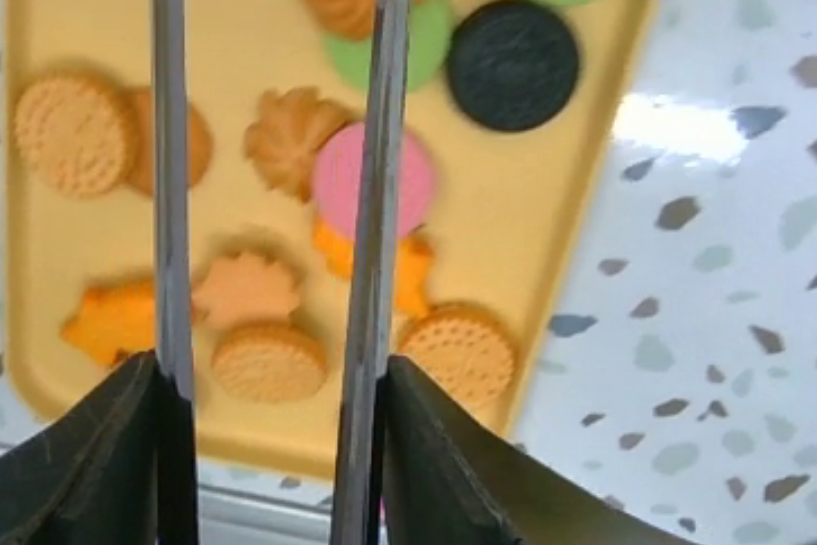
- Suppose this photo were printed on window glass so it reads correctly from indoors. Seen from indoors, is the orange cookie at (75,133) to the left or right of the black cookie at (512,64)?
- left
- If a spotlight sweeping sideways lit the orange cookie at (75,133) first and then the black cookie at (512,64), which way was it moving, left or right?
- right
